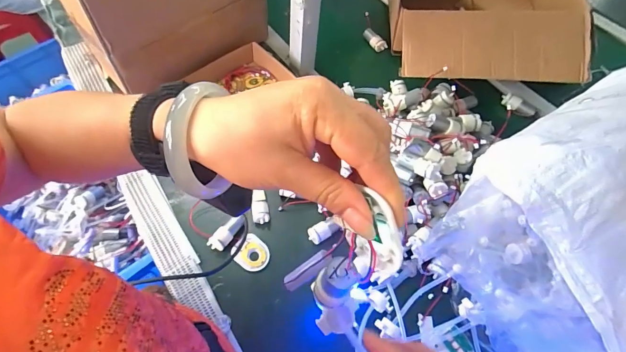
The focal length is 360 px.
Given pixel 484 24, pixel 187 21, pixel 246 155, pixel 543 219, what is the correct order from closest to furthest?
1. pixel 246 155
2. pixel 543 219
3. pixel 187 21
4. pixel 484 24

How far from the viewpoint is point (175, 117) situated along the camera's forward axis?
0.20 metres

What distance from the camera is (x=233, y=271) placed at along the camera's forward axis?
0.56 m

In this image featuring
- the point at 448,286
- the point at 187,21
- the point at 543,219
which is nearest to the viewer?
the point at 543,219

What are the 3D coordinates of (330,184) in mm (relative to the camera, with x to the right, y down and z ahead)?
(8, 4, 191)

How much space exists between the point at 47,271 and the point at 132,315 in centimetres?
5.9

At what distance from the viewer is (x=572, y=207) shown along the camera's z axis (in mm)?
432

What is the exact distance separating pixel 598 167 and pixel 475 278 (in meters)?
0.21

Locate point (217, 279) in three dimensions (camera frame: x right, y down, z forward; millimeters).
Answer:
(-150, 158, 551)

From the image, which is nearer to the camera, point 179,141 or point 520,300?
point 179,141

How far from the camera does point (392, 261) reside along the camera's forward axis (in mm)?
212

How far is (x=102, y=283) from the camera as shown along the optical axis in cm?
22.3

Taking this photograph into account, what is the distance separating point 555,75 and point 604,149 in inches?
12.56

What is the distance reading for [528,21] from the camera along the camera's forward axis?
2.280 feet

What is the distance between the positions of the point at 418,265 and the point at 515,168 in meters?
0.20

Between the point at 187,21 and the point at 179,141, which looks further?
the point at 187,21

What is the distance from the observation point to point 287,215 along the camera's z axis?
24.12 inches

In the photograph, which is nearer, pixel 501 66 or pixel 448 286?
pixel 448 286

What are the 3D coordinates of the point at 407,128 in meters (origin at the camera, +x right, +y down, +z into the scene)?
(0.153, -0.080, 0.603)

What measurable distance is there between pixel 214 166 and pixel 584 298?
434mm

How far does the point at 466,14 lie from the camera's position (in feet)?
2.29

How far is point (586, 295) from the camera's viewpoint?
42.3cm

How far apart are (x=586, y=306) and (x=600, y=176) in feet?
0.47
